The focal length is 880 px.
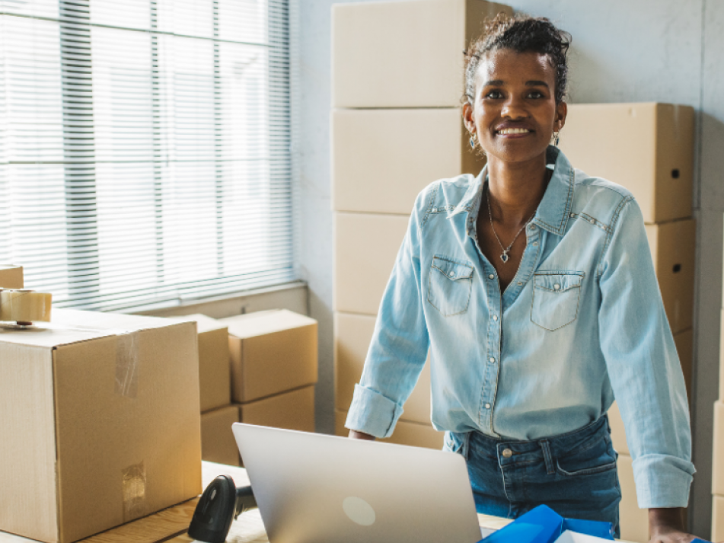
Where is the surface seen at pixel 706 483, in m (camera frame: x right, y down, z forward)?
(1.30, 0.80, 3.29)

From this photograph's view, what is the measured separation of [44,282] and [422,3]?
1701 mm

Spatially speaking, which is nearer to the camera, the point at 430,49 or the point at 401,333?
the point at 401,333

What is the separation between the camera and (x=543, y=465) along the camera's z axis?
149 cm

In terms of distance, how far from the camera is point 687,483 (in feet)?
4.24

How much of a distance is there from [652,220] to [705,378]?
2.40 feet

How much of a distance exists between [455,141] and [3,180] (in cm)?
157

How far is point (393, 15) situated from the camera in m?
3.35

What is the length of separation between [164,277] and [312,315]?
0.93 metres

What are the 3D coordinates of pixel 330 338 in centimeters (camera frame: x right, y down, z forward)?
(-15, 33, 428)

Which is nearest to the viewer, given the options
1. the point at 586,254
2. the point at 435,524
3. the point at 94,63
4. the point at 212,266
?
the point at 435,524

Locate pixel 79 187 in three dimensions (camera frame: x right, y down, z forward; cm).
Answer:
(-103, -30, 324)

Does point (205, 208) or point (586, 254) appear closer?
point (586, 254)

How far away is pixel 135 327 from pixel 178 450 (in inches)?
9.2

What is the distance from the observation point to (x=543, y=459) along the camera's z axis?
4.88 feet

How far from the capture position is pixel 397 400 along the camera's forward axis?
1.60 metres

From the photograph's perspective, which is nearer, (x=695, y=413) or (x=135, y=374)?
(x=135, y=374)

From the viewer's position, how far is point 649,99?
3.31m

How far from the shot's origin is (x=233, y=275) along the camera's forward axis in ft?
13.1

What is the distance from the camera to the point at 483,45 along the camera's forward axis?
61.8 inches

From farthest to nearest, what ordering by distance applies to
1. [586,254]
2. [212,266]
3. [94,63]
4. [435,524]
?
[212,266] > [94,63] > [586,254] > [435,524]

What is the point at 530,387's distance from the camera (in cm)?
147

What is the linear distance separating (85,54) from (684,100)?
86.4 inches
